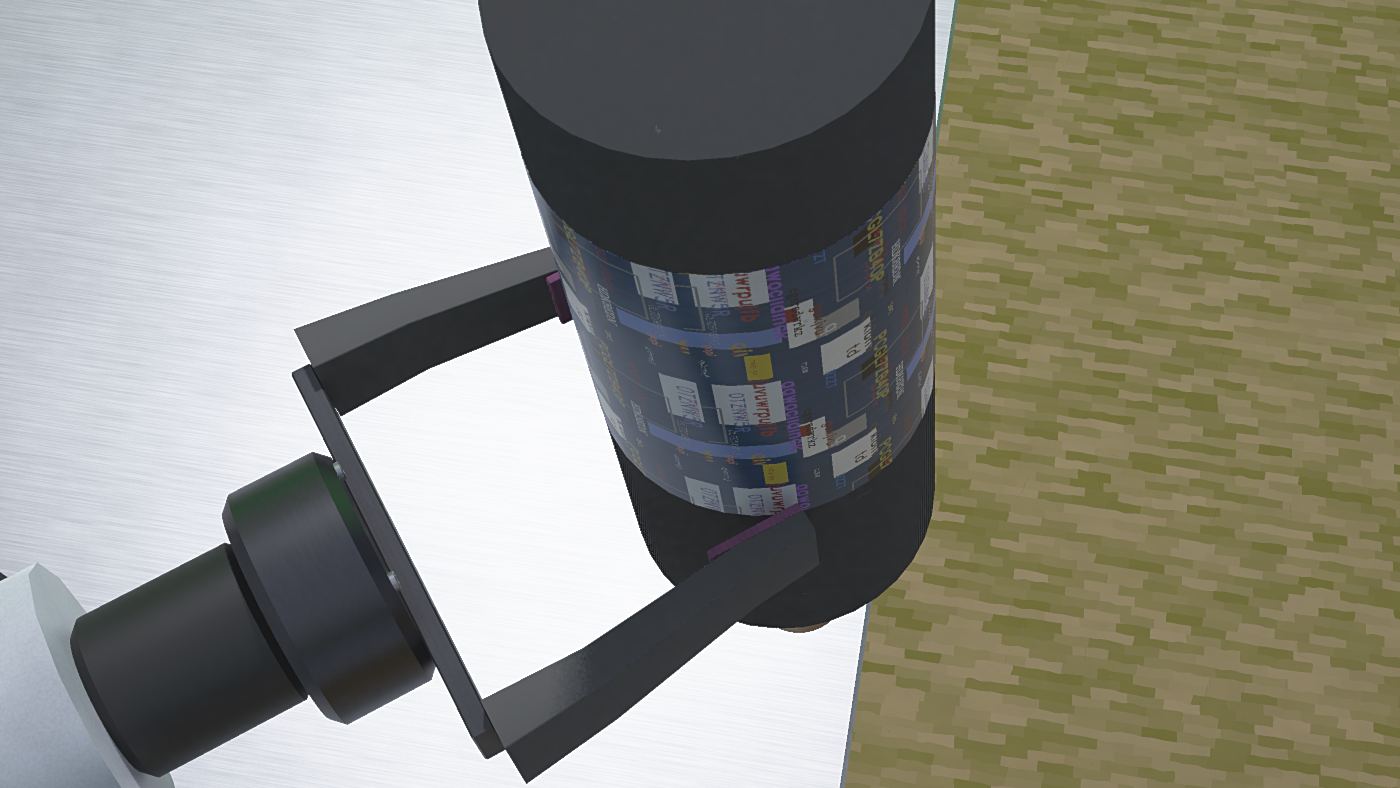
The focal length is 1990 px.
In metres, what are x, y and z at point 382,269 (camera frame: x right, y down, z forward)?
(-0.145, -0.057, 0.909)

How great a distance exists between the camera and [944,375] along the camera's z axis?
1.882m

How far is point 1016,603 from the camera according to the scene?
5.772 ft

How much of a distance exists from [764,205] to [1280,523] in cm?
152.1

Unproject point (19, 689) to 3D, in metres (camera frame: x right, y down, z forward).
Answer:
(-0.155, 0.067, 0.454)

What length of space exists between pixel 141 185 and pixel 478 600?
273 millimetres

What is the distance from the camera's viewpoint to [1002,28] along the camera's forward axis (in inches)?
82.92

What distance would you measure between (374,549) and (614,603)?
1.152ft

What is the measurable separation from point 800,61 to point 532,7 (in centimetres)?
5.4

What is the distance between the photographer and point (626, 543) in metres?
0.836

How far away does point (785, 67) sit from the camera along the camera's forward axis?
36.9 cm

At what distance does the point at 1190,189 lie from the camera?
6.548 feet

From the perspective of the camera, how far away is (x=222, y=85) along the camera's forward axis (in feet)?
3.166

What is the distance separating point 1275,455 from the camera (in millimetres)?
1837

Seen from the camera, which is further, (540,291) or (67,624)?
(540,291)

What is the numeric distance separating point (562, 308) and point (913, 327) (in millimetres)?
116

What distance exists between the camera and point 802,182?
374mm

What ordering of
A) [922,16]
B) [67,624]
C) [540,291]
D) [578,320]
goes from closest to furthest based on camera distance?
[922,16], [578,320], [67,624], [540,291]

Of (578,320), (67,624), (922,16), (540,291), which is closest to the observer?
(922,16)

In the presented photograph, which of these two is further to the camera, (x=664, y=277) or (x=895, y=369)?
(x=895, y=369)

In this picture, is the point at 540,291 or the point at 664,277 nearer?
the point at 664,277

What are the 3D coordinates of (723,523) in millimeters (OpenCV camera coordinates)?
(6, 33, 505)

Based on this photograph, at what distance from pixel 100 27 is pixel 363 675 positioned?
1.984 ft
